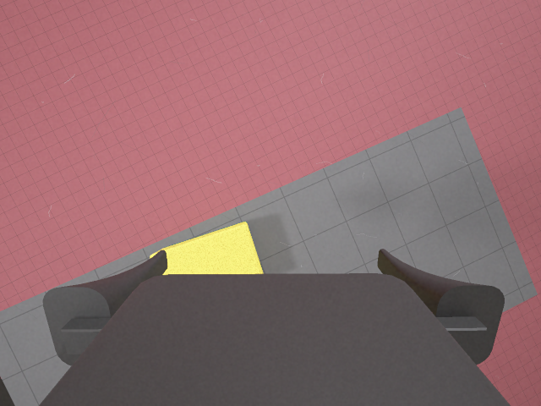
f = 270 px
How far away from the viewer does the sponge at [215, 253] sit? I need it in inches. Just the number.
9.5
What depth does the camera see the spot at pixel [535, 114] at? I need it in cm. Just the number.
31.0
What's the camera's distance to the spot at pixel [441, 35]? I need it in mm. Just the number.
300
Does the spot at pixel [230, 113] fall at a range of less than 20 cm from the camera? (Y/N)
N
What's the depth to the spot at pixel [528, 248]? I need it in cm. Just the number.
31.0
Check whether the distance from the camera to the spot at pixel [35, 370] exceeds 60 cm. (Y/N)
N
